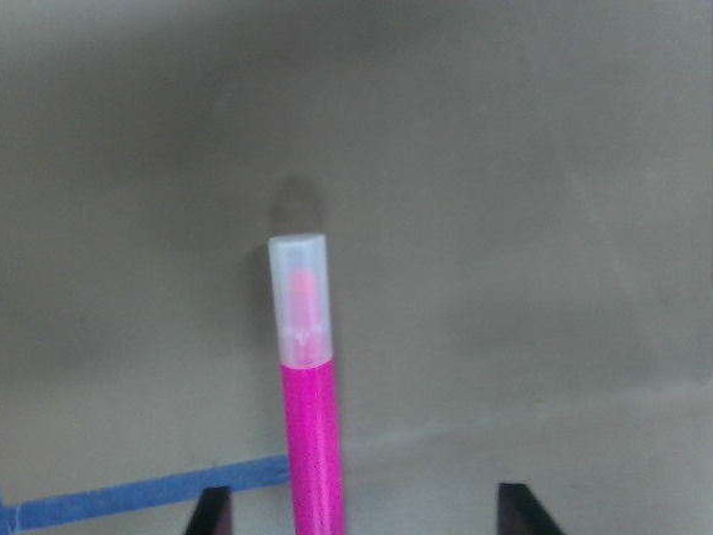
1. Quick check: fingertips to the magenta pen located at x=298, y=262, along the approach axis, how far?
1.3cm.
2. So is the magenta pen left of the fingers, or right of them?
Left.
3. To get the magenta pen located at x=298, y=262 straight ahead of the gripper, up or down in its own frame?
Up.
